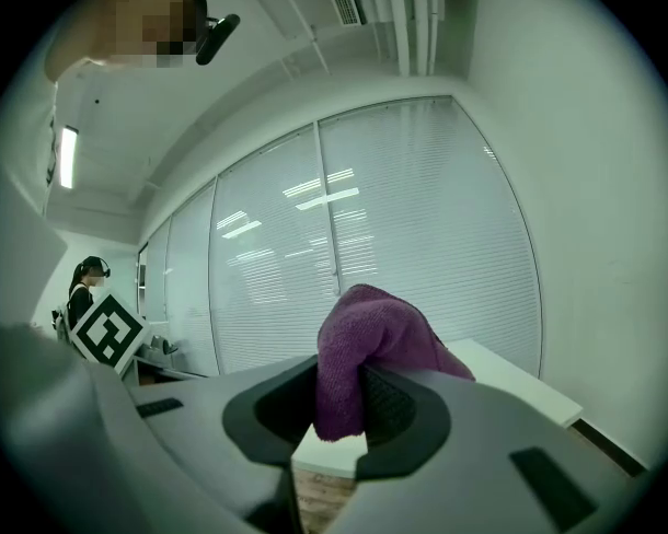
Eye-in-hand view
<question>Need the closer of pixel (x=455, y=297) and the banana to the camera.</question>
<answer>not in the image</answer>
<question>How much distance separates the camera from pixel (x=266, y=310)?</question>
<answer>97.6 cm</answer>
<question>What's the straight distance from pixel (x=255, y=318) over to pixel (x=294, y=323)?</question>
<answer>29.8 cm</answer>
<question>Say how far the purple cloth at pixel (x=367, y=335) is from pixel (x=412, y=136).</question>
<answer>123.1 cm</answer>
